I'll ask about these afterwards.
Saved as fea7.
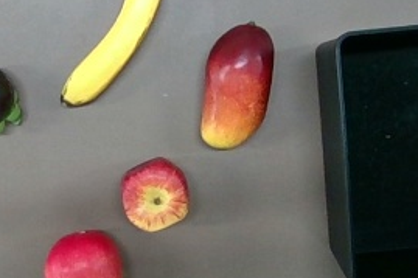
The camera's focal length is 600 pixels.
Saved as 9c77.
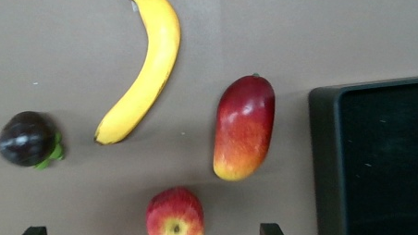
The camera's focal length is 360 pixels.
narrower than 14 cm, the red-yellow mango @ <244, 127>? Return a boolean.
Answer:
True
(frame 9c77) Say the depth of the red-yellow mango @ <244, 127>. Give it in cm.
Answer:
37.8 cm.
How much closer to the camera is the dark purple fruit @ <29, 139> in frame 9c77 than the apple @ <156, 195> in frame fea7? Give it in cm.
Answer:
17.6 cm.
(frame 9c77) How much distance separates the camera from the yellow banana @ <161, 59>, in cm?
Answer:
39.0 cm.
